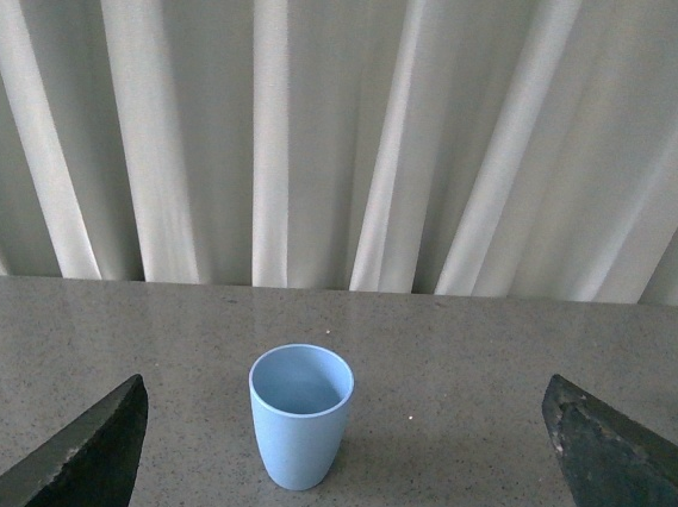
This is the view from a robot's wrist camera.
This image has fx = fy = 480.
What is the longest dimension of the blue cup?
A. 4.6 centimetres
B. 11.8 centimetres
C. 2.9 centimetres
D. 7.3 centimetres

B

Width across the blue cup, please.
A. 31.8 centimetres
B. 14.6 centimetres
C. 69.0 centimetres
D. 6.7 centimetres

D

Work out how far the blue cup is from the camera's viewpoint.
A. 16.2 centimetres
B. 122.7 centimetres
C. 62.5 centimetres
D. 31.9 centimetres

D

